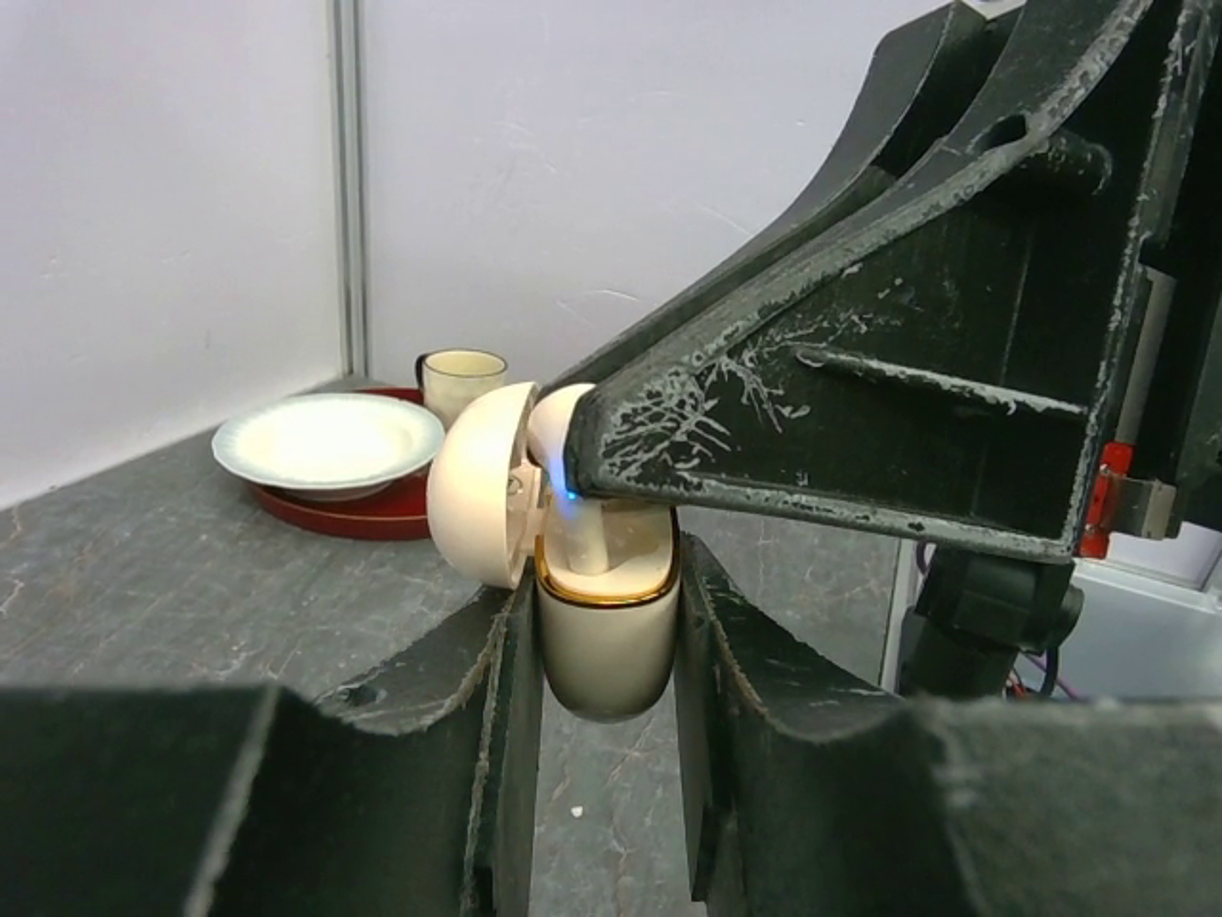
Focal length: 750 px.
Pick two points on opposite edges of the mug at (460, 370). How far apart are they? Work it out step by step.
Actual size ~ 8.6 cm
Opposite edges: (424, 399), (484, 352)
Size in the image = sqrt((484 - 424)**2 + (399 - 352)**2) = 76 px
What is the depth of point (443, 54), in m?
0.82
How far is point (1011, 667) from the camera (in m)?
0.49
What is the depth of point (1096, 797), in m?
0.03
